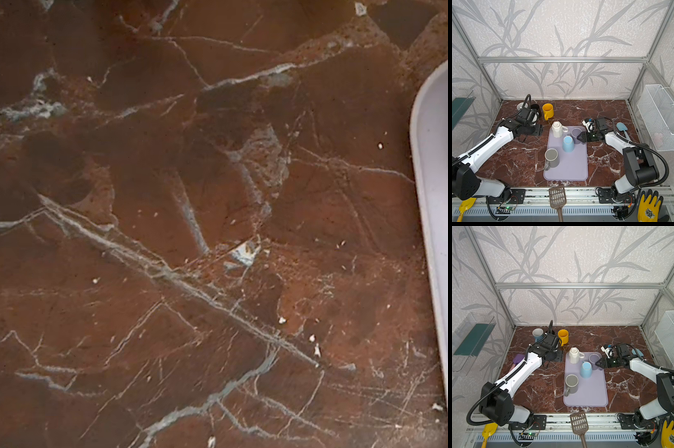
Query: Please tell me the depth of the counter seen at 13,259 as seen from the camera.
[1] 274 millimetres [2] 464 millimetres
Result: [1] 274 millimetres
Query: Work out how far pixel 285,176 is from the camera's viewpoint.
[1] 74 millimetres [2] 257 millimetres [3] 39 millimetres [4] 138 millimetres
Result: [2] 257 millimetres
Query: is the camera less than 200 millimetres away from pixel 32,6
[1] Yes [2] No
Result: [2] No
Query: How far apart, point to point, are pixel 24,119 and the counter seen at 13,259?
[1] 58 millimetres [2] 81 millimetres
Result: [1] 58 millimetres
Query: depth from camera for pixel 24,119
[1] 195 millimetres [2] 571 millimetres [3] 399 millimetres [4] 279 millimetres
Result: [4] 279 millimetres
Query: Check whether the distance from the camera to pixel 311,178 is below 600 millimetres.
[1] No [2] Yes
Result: [2] Yes
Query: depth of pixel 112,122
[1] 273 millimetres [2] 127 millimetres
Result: [1] 273 millimetres
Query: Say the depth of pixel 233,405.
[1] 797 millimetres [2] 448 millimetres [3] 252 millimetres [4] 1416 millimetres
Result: [3] 252 millimetres
